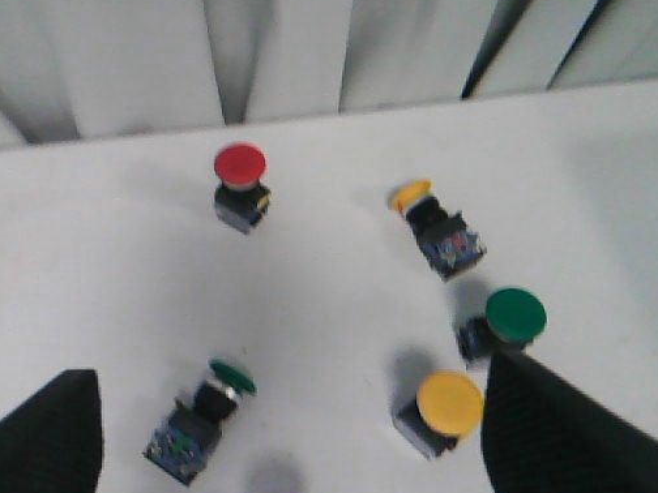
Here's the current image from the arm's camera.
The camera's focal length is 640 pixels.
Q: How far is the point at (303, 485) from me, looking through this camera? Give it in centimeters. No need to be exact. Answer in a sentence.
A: The estimated depth of the point at (303, 485) from the camera is 43 cm.
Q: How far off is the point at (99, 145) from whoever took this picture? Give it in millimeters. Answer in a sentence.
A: The point at (99, 145) appears at a camera distance of 563 mm.
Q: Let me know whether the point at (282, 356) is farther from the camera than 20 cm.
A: Yes.
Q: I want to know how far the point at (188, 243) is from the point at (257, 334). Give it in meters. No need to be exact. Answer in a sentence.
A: The actual distance between the point at (188, 243) and the point at (257, 334) is close to 0.10 m.
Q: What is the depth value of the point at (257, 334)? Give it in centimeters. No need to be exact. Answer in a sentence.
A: The range from the camera to the point at (257, 334) is 49 cm.
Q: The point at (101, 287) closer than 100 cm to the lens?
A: Yes.
